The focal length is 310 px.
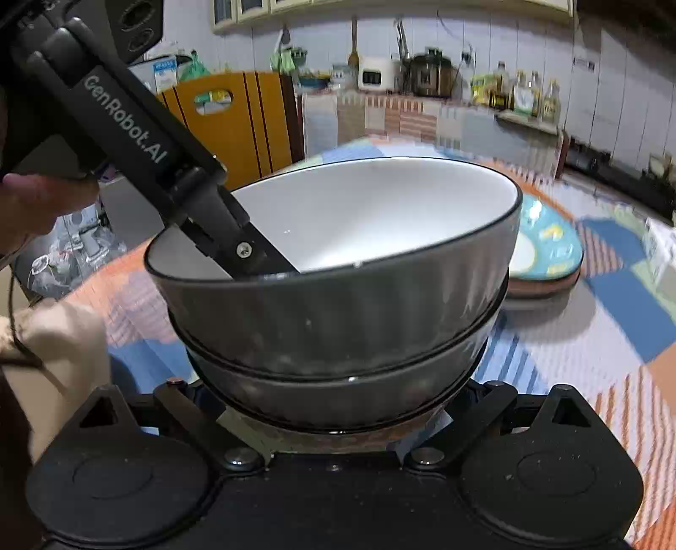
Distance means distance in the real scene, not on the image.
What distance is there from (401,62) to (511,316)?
164.9 centimetres

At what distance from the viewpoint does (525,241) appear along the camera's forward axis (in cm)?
27.2

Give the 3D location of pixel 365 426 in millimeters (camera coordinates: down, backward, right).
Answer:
(33, -74, 8)

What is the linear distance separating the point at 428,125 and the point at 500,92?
0.46 meters

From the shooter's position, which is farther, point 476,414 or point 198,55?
point 198,55

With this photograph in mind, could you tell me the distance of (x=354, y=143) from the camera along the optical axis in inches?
24.71

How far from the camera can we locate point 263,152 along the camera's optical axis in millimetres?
667

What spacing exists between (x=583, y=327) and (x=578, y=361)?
44 millimetres

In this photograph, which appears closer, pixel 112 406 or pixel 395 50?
pixel 112 406

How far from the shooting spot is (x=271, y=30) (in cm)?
166.3

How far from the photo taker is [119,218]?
1083mm

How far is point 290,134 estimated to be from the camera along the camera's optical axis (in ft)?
2.25

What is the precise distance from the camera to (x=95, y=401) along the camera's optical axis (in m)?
0.07

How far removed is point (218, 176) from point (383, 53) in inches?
75.44

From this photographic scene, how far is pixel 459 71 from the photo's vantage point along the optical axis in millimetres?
1252

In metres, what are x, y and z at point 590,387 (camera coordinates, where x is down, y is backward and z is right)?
(0.068, -0.167, 0.188)

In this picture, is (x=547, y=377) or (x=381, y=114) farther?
(x=381, y=114)

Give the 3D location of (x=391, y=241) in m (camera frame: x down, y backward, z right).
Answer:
(-0.023, -0.139, 0.026)

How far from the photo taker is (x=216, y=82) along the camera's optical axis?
53.6 centimetres

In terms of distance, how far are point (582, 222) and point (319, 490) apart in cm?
50.4

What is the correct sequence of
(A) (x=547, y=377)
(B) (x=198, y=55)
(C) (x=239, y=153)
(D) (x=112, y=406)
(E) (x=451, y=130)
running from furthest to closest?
(B) (x=198, y=55) → (E) (x=451, y=130) → (C) (x=239, y=153) → (A) (x=547, y=377) → (D) (x=112, y=406)

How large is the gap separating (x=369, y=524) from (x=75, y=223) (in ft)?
5.30

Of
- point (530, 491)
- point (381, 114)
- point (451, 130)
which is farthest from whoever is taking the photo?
point (381, 114)
